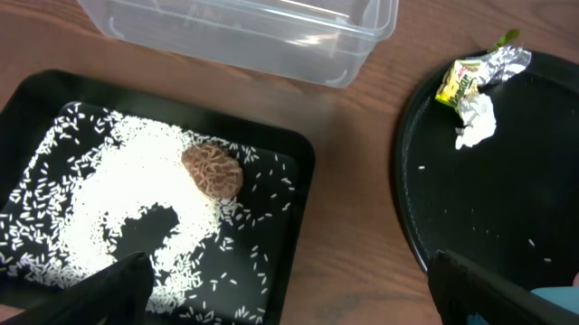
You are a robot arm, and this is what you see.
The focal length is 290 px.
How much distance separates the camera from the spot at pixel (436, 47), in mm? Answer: Maybe 378 millimetres.
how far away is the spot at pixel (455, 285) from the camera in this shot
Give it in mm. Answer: That's 82 millimetres.
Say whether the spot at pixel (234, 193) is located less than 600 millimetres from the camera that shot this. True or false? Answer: true
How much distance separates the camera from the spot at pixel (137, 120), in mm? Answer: Around 297 millimetres.
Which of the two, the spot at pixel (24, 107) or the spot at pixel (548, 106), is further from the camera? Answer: The spot at pixel (548, 106) is further.
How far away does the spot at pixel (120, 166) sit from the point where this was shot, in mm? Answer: 281 millimetres.
